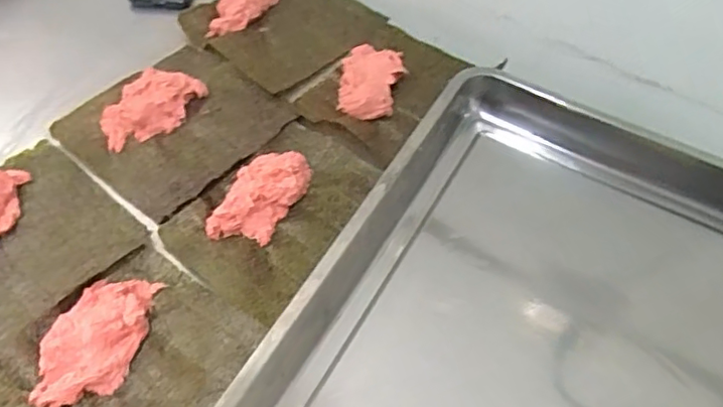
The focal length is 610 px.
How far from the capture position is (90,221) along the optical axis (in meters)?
0.563

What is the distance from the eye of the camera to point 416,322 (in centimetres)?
52.6

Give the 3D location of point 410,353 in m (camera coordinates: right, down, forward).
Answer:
(0.041, 0.127, 0.515)

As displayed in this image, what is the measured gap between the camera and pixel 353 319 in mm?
517

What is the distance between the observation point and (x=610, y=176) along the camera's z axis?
25.74 inches

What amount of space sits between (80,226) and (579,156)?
1.666 ft

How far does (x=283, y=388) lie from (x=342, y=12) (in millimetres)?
483

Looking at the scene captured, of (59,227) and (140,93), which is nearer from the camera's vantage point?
(59,227)

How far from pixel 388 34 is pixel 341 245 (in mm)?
340

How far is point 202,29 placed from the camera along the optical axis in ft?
2.399

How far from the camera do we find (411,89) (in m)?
0.687

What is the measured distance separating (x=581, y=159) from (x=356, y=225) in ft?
0.944

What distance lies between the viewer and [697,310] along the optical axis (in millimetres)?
781

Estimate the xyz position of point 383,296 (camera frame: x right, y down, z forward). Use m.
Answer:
(0.019, 0.082, 0.533)

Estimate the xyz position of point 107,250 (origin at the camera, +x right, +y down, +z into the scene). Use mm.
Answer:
(-227, 42, 544)

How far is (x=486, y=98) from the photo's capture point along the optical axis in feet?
2.108

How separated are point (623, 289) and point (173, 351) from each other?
0.633 m

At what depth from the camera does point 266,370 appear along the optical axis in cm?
44.2

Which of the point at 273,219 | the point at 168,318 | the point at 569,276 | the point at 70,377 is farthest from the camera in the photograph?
the point at 569,276

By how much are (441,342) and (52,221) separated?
1.216ft

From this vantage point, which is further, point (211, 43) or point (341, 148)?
point (211, 43)

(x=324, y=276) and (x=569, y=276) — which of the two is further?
(x=569, y=276)

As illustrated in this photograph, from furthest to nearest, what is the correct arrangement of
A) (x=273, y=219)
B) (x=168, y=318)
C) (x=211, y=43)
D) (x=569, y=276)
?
(x=569, y=276) > (x=211, y=43) > (x=273, y=219) > (x=168, y=318)
